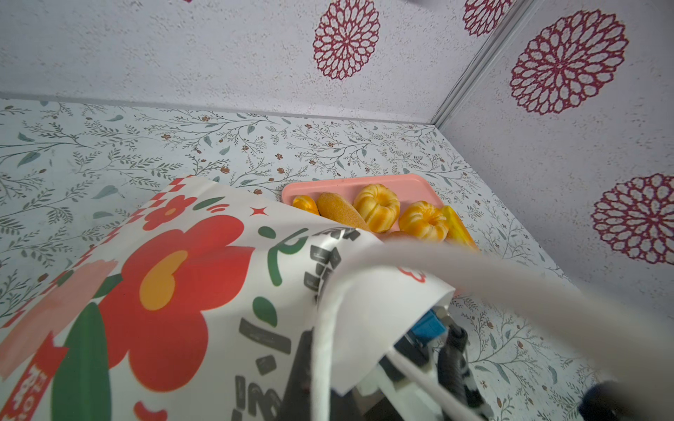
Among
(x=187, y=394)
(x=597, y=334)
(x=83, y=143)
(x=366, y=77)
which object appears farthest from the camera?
(x=366, y=77)

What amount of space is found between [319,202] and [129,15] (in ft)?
1.449

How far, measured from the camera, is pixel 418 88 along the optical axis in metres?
0.742

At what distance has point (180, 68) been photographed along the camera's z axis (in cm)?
48.7

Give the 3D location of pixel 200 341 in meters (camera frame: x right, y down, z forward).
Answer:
(-0.056, 0.060, 0.114)

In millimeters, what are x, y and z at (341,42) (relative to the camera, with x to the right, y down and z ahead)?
(57, -368, 558)

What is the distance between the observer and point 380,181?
1.804 feet

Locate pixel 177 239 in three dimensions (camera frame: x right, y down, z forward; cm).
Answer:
(-10.1, 2.1, 17.2)

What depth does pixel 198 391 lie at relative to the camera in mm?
105

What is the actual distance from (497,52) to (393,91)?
0.305 meters

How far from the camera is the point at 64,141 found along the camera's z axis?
0.379 meters

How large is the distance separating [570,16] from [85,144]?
3.420 ft

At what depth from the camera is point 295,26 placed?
0.502m

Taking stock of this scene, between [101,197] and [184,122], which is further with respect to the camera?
[184,122]

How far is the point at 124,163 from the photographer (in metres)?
0.387

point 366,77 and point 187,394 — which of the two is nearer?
point 187,394

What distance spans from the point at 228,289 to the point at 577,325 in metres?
0.131

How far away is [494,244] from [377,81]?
49.7 cm

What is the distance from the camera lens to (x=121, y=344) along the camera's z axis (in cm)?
11.5

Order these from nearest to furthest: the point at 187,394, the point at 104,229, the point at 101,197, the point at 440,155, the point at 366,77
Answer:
the point at 187,394 → the point at 104,229 → the point at 101,197 → the point at 366,77 → the point at 440,155

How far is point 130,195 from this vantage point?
0.360m

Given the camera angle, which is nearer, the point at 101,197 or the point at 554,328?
the point at 554,328

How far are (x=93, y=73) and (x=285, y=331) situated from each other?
0.600 meters
